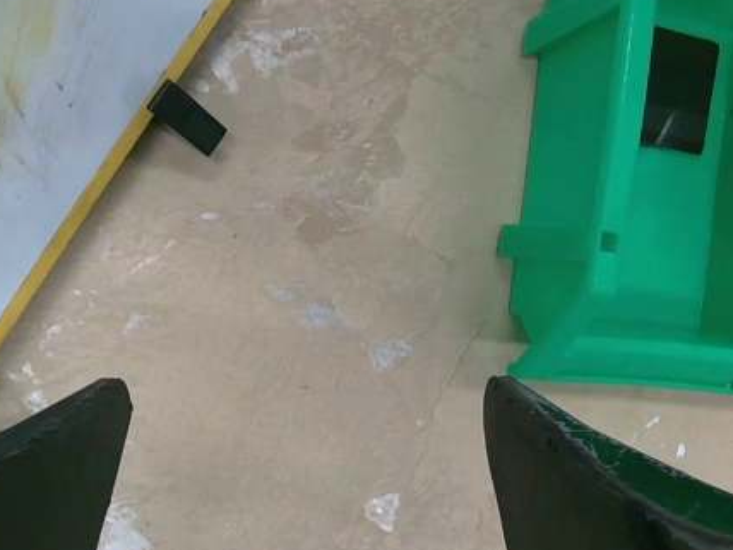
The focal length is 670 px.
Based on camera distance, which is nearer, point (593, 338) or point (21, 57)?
point (21, 57)

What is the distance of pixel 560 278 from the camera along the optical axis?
0.825 feet

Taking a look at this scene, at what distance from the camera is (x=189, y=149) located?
10.46 inches

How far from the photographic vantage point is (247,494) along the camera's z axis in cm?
27.7

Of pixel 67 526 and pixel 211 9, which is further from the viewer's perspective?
pixel 211 9

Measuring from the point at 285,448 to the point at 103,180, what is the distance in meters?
0.13

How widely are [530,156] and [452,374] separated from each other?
0.10 m

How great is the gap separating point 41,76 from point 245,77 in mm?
84

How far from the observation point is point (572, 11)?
260 mm

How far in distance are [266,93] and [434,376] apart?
5.53 inches

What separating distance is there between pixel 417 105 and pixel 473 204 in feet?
0.16

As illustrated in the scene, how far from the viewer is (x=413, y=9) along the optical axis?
0.940 feet

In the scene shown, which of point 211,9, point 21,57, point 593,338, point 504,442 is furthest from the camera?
point 593,338

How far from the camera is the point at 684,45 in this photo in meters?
0.31

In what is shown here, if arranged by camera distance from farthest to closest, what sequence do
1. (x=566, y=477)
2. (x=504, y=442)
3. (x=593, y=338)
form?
1. (x=593, y=338)
2. (x=504, y=442)
3. (x=566, y=477)

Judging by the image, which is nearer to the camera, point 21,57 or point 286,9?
point 21,57

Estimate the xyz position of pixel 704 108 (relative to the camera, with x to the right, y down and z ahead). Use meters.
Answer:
(0.158, -0.078, 0.316)

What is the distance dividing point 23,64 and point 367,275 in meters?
0.15

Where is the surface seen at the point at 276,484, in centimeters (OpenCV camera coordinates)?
(-3.8, 8.9, 28.0)

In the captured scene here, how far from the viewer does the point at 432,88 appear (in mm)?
290

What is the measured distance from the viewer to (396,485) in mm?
293

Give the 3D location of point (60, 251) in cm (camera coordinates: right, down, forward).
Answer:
(-10.9, -0.9, 23.2)

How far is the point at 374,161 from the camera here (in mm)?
285
